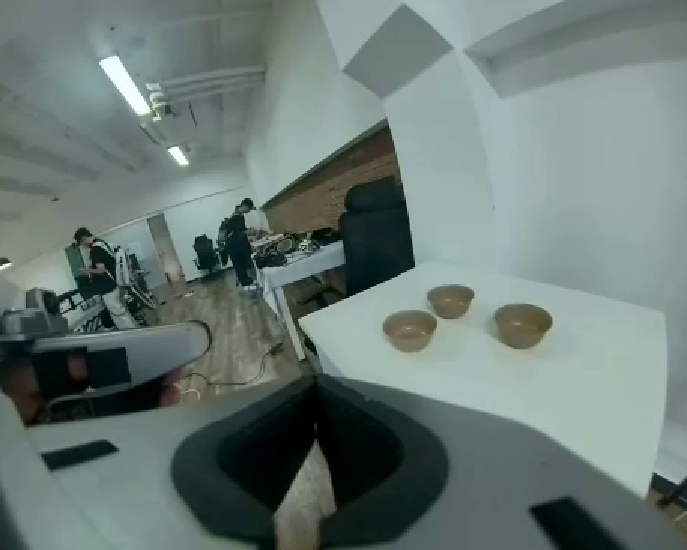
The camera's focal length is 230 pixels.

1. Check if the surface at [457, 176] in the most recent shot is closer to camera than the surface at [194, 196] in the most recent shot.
Yes.
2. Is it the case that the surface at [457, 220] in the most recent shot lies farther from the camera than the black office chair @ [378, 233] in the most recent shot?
No.
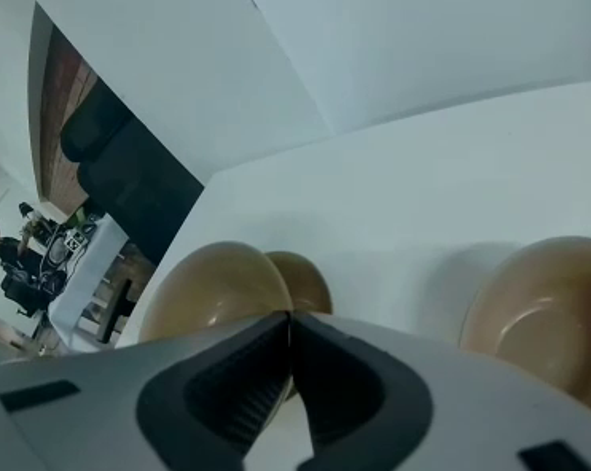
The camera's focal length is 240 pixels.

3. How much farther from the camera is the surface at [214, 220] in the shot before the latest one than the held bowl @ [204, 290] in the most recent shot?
423.5 centimeters.
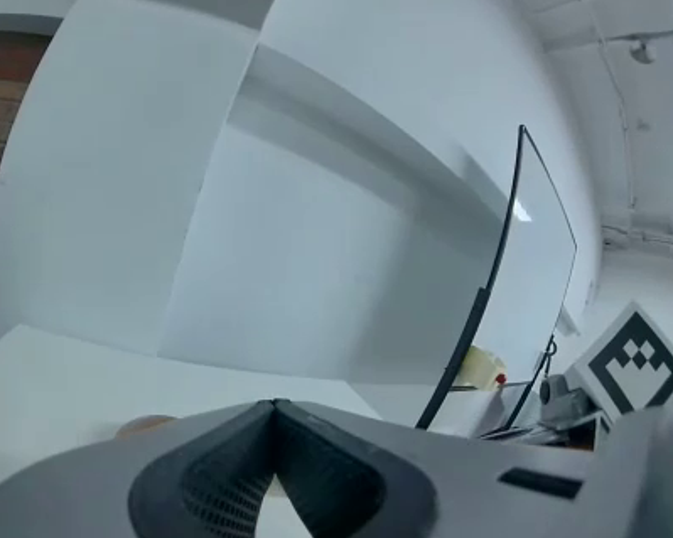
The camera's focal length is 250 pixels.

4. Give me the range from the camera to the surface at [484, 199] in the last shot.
93.3 centimeters.
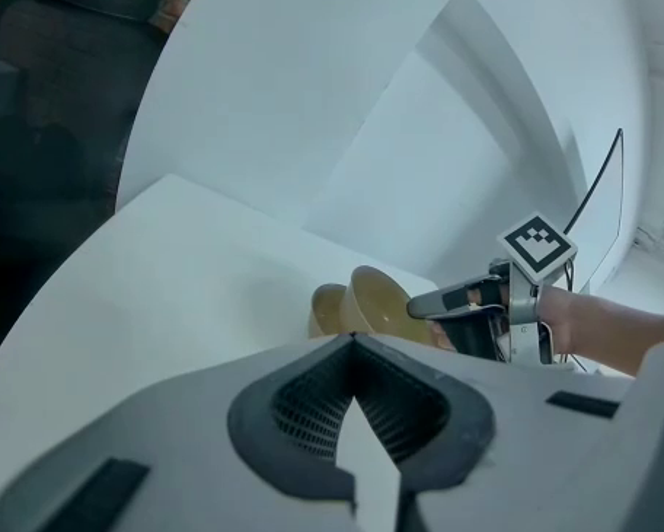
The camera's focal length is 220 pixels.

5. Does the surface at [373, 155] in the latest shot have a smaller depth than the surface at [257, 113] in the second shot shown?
No.
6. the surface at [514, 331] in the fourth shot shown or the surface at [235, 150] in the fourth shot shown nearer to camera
The surface at [514, 331] in the fourth shot shown.
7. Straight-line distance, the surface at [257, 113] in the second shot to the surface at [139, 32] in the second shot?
24.6 centimeters.
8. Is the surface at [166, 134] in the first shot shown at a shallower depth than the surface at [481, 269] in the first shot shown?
No.
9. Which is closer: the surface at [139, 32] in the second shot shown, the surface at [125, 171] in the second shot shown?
The surface at [139, 32] in the second shot shown.
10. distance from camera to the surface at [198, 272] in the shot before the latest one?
58.1 centimeters.
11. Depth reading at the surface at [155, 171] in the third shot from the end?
67.1 centimeters.
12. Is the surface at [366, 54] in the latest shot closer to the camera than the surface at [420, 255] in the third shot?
Yes.
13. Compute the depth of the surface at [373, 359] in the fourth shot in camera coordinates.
9.0 centimeters.
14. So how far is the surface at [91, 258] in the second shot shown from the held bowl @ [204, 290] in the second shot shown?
112.1 centimeters.
